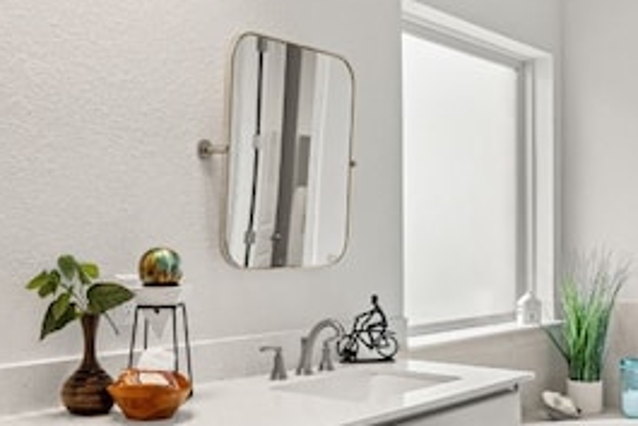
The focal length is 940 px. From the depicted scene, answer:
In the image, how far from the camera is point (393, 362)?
8.85 ft

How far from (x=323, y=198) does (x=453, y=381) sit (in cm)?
65

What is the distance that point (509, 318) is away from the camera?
377 cm

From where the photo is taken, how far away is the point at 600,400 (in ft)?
12.1

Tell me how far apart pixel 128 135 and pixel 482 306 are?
6.38 feet

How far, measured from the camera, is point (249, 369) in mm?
2396

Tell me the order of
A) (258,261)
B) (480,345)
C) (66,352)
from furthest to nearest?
(480,345)
(258,261)
(66,352)

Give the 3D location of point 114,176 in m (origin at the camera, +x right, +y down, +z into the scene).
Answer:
(-0.46, -0.08, 2.09)

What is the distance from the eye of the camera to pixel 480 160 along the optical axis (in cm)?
371

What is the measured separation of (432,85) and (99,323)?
1.81m

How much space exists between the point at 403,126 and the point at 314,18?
2.05 ft

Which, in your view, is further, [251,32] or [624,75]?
[624,75]

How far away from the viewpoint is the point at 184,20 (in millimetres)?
2269

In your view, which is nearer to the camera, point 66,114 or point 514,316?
point 66,114

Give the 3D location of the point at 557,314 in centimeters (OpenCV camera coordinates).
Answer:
(98, 42, 390)

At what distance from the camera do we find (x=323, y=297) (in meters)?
2.69

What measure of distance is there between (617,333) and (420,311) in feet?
3.31

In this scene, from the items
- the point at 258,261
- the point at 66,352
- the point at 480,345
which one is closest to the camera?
the point at 66,352

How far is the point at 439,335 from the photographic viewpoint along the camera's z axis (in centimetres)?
330

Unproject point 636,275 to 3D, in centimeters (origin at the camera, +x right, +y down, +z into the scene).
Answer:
(127, 25, 381)

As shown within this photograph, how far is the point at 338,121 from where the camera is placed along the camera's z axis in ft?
9.00

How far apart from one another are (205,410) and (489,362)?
1.61 meters

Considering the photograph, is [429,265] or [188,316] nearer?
[188,316]
